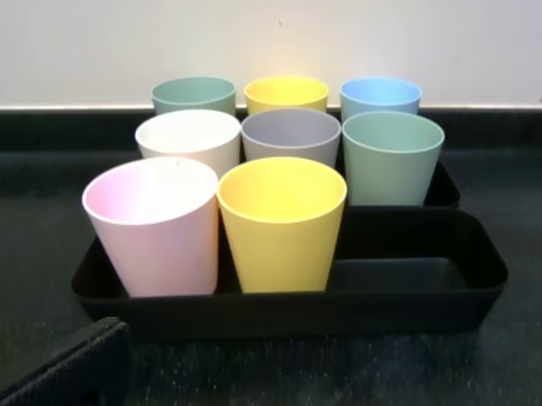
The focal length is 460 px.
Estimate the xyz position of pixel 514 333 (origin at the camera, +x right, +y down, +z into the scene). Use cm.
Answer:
(15.9, 8.5, 28.0)

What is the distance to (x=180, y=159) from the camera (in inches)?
11.87

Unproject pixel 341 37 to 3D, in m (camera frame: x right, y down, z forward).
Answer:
(0.070, -0.162, 0.448)

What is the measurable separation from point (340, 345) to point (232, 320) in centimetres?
6.9

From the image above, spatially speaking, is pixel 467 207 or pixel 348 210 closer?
pixel 348 210

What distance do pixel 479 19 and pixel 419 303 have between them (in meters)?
0.319

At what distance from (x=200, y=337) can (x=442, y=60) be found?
357 mm

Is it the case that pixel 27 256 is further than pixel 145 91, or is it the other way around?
pixel 145 91

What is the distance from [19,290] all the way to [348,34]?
355 millimetres

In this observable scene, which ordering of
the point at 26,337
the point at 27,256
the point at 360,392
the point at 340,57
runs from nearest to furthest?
the point at 360,392 < the point at 26,337 < the point at 27,256 < the point at 340,57

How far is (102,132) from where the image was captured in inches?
20.35

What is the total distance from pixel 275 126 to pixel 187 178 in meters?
0.102

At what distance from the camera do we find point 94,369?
3.76 inches

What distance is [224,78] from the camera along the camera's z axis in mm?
474

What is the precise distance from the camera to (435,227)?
1.043 ft

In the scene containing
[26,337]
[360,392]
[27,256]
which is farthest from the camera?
[27,256]

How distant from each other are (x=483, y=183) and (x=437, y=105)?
97mm

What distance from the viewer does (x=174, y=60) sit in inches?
18.59

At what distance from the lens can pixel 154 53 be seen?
0.473m

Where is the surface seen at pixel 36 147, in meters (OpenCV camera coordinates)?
(-0.253, -0.060, 0.531)

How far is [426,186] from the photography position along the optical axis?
0.331 m

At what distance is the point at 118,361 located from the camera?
10.4cm

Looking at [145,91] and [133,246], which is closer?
[133,246]
